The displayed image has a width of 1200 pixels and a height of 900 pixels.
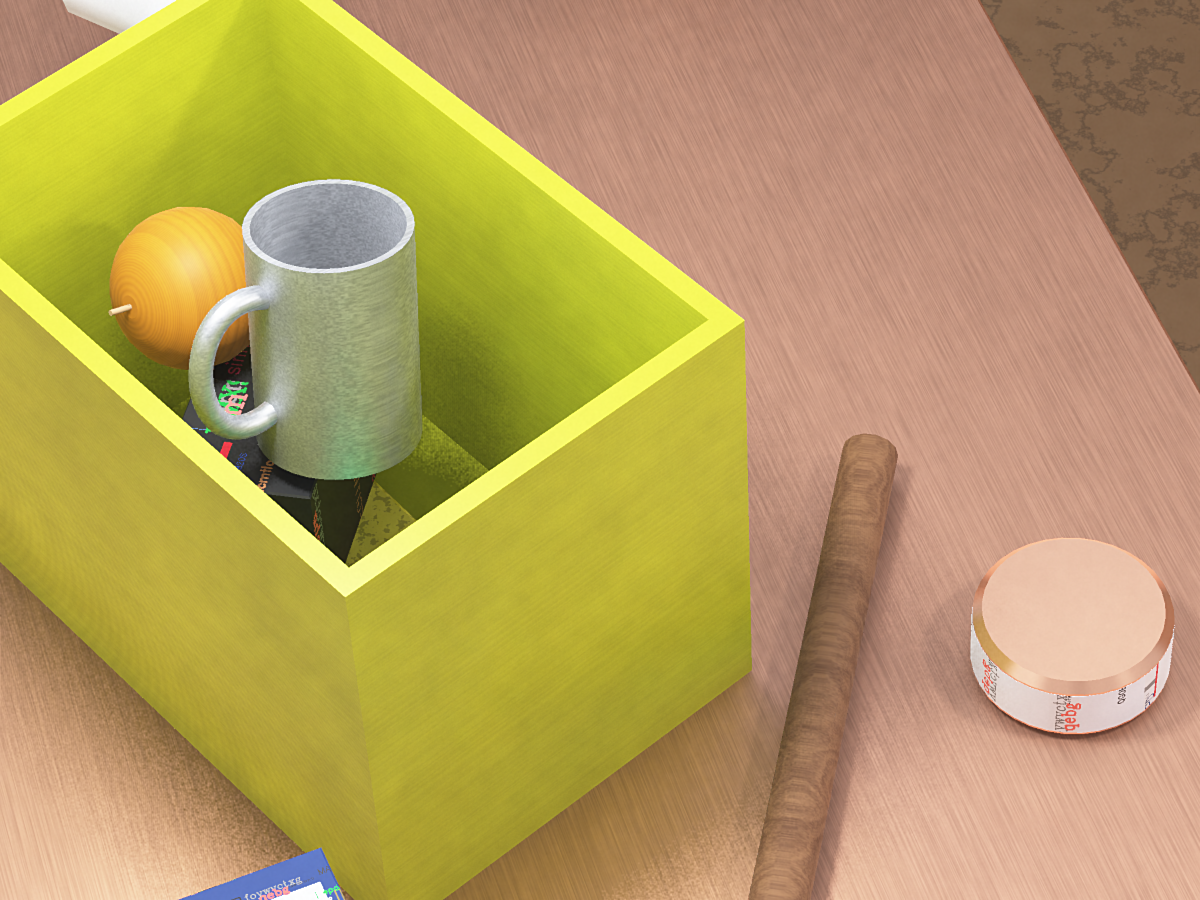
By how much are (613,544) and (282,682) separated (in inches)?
5.54

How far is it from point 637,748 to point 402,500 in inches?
6.93

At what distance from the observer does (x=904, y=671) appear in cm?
171.7

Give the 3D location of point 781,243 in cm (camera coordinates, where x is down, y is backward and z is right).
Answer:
(-9.7, -188.6, 8.5)

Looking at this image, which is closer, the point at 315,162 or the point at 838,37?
the point at 315,162

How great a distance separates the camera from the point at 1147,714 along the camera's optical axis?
1.70 meters

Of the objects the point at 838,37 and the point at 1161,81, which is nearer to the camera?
the point at 838,37

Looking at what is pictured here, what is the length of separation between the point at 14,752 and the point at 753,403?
0.37m

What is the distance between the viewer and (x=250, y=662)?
1592 millimetres

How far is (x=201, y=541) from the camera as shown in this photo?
5.118ft

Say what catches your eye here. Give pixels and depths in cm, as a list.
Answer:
- can (1071,635): 168.1 cm

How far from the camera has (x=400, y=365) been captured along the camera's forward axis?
63.91 inches

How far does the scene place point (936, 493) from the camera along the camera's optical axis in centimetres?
178.1

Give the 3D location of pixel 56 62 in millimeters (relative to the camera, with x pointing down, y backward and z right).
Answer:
(-192, -1989, -269)

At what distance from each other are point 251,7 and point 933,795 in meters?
0.44

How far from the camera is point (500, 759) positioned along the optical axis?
1616mm

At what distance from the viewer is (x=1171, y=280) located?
117.14 inches

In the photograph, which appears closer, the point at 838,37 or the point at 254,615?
the point at 254,615
